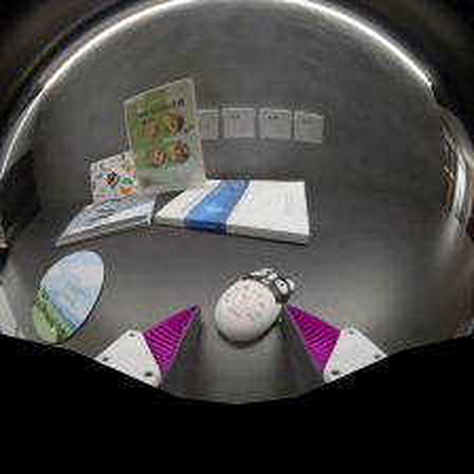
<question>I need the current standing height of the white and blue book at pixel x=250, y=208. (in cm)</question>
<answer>about 3.4 centimetres</answer>
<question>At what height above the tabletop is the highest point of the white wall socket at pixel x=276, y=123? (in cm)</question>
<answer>about 23.6 centimetres</answer>
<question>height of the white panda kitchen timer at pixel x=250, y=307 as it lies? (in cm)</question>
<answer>about 5.2 centimetres</answer>
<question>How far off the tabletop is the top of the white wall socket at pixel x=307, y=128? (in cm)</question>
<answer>about 22.6 centimetres</answer>
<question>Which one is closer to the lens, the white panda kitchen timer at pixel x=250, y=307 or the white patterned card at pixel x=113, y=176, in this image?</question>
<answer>the white panda kitchen timer</answer>
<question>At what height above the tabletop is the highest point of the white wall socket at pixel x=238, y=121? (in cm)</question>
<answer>about 23.5 centimetres</answer>
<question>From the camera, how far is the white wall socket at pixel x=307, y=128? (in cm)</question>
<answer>about 44.5 centimetres</answer>
